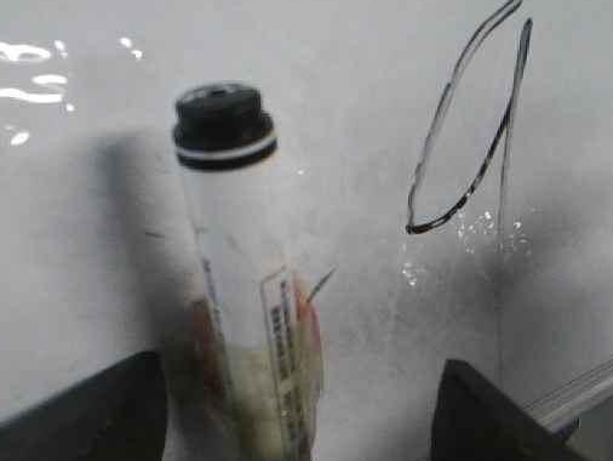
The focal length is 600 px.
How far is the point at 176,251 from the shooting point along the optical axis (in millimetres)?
122

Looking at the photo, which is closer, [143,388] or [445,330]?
[143,388]

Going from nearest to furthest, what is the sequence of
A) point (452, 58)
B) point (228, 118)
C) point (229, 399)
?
1. point (228, 118)
2. point (229, 399)
3. point (452, 58)

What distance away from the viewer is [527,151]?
0.194 m

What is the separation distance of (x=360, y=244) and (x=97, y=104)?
3.08 inches

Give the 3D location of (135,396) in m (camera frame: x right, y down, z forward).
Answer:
(-0.027, 0.026, 0.095)

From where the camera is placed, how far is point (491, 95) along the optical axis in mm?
172

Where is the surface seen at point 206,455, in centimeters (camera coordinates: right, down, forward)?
(-2.4, 5.5, 14.6)

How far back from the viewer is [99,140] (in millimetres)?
105

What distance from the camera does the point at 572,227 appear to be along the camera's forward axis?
0.231m

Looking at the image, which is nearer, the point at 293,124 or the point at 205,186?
the point at 205,186

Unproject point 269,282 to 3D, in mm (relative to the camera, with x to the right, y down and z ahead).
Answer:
(-6, 9, 102)

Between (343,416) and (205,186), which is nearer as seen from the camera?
(205,186)

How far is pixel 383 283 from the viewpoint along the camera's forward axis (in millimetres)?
169

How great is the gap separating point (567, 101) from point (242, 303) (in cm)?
14.8

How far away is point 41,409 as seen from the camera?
0.378ft

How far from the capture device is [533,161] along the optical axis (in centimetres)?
19.8

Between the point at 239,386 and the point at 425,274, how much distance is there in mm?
86

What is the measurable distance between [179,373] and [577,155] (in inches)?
6.31

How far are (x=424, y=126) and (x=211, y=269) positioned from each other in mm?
83

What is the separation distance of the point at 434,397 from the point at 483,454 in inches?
4.66

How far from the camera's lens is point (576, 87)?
20.0 centimetres

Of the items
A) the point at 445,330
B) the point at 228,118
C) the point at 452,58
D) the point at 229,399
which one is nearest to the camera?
the point at 228,118
